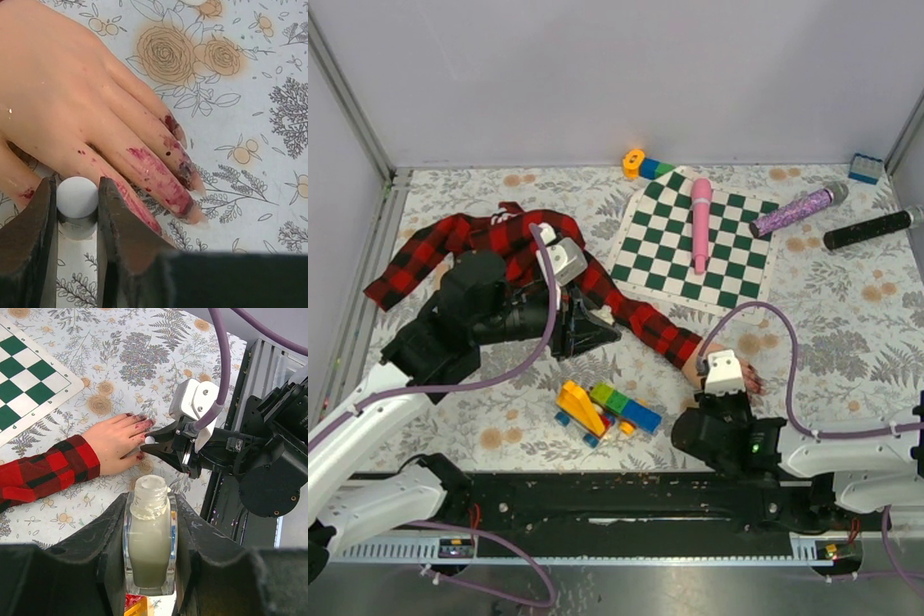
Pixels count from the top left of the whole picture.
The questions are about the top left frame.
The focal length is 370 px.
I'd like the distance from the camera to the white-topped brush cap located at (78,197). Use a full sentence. The white-topped brush cap located at (78,197) lies at roughly 0.126 m from the camera.
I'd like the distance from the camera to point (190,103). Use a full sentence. Point (190,103) lies at roughly 0.238 m from the camera.
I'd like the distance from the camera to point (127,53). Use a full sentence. Point (127,53) lies at roughly 0.228 m from the camera.
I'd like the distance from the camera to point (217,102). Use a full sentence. Point (217,102) lies at roughly 0.247 m from the camera.
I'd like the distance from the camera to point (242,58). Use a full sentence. Point (242,58) lies at roughly 0.266 m from the camera.
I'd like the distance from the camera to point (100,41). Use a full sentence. Point (100,41) lies at roughly 0.182 m from the camera.
